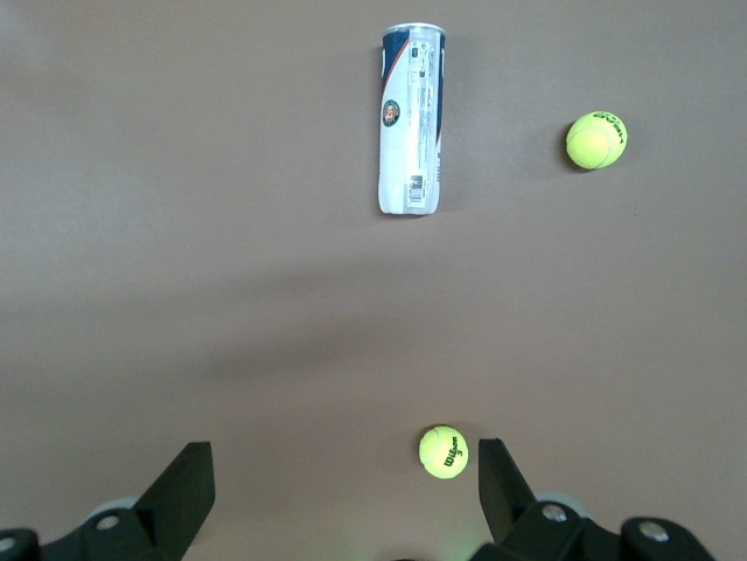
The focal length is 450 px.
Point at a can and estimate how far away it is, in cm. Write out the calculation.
Location: (413, 52)
Edges: (408, 213), (414, 23)
Span in pixels = √((414 - 408)² + (213 - 23)²) = 190 px
Actual span ≈ 21.0 cm
Distance = focal length × actual span / span in pixels = 450 × 21.0 / 190 = 49.7 cm
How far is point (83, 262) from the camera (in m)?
0.64
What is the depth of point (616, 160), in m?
0.58
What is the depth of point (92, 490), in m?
0.71
